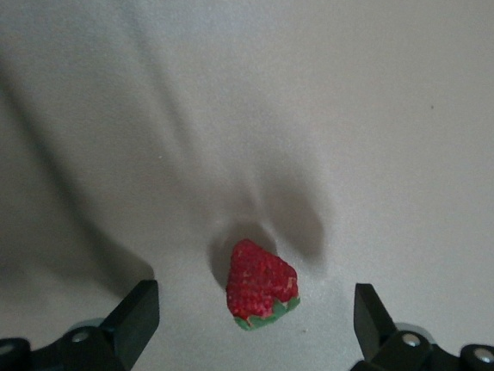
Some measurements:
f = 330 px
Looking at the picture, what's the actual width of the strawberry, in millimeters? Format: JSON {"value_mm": 29}
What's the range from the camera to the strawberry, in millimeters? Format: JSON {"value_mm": 133}
